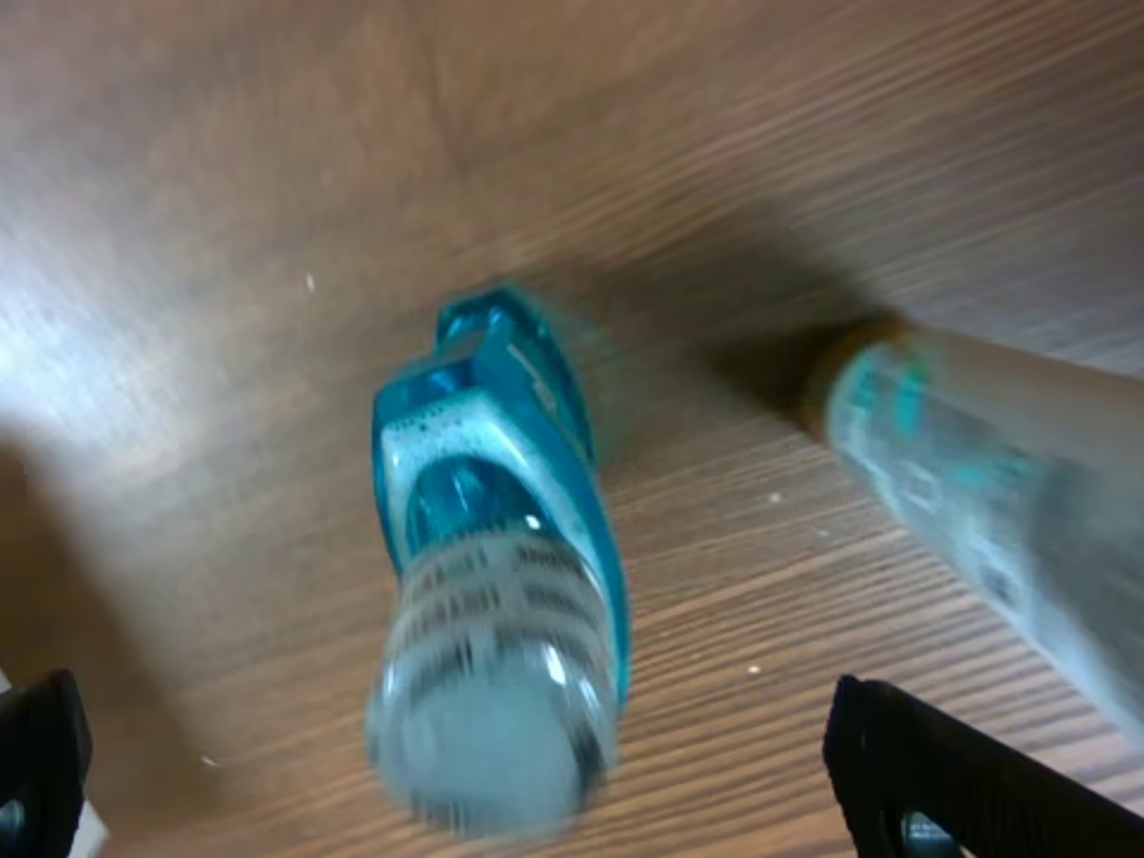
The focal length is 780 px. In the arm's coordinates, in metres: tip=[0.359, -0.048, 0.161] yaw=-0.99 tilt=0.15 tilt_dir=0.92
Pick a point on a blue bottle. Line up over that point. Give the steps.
Blue bottle: at (501, 678)
Spot straight below the gripper: (475, 710)
Offset right in the image ~ 0.002 m
Offset up in the image ~ 0.006 m
Image right, in the arm's axes = (cos(yaw), sin(yaw)) = (cos(-0.99), sin(-0.99)) = (0.549, -0.836)
Image up, in the arm's axes = (-sin(yaw), cos(yaw)) = (0.836, 0.549)
Move = offset right * image right + offset up * image up = 0.002 * (0.549, -0.836) + 0.006 * (0.836, 0.549) = (0.006, 0.002) m
Target = tip + move = (0.359, -0.048) + (0.006, 0.002) = (0.365, -0.046) m
Length of the move = sqrt(0.006**2 + 0.002**2) = 0.006 m
Lined up before moving (within 0.02 m)? 0.006 < 0.02, so yes
